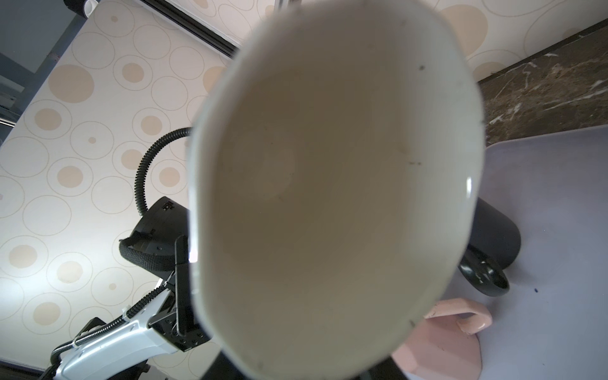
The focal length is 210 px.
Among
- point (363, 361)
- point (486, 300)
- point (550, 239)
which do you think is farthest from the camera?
point (486, 300)

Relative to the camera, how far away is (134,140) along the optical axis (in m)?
0.646

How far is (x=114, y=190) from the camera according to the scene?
62.9cm

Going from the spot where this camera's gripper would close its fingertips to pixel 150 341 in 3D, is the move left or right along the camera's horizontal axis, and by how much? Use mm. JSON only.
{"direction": "left", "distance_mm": 168}

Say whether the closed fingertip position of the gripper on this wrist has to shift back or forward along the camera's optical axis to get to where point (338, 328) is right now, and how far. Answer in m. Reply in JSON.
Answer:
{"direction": "back", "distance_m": 0.036}

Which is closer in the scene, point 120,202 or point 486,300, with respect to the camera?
point 486,300

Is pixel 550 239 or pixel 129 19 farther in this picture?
pixel 129 19

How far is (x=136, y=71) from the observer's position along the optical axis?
65.3 cm

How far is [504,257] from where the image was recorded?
0.817 ft

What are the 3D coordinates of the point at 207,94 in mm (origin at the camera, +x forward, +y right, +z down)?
(706, -320, -291)

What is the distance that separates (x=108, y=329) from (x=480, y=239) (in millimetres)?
441

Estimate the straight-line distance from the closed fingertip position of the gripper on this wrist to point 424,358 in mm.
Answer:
214

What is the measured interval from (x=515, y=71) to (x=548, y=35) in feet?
0.185

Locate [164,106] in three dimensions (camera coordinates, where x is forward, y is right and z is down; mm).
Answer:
(670, -442, -241)

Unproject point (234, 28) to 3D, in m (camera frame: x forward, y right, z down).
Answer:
(0.633, -0.209, -0.446)

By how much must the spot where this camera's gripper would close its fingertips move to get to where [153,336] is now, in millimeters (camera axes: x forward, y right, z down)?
(135, -162, 100)

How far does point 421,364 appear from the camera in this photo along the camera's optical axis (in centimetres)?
22.1

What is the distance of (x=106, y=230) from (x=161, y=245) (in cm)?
61.5

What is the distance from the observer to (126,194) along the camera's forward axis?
637 millimetres

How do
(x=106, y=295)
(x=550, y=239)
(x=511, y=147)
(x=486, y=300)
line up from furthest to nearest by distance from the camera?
1. (x=106, y=295)
2. (x=511, y=147)
3. (x=486, y=300)
4. (x=550, y=239)

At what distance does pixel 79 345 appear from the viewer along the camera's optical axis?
0.267 meters

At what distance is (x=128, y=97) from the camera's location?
25.39 inches

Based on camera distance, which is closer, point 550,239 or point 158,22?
point 550,239

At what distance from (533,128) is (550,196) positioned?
0.106 m

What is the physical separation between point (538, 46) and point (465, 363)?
468 mm

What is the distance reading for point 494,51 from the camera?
0.389 metres

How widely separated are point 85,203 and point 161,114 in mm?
320
